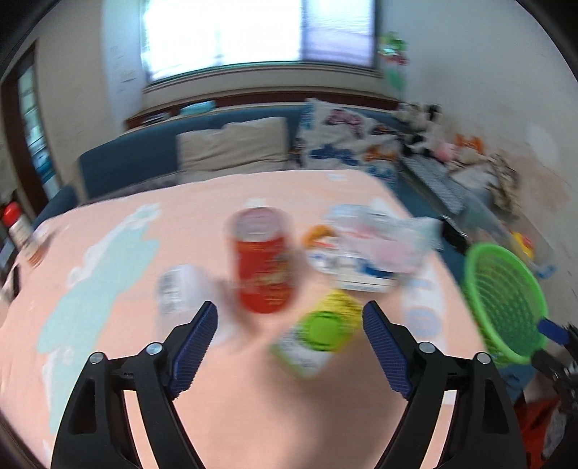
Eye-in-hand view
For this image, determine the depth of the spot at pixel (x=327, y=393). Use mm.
197
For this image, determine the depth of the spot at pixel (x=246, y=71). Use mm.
1359
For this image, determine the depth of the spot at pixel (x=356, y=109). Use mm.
1126
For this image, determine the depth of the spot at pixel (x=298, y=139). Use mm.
1081
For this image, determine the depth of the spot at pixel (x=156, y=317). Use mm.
259
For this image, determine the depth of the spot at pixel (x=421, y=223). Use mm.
212
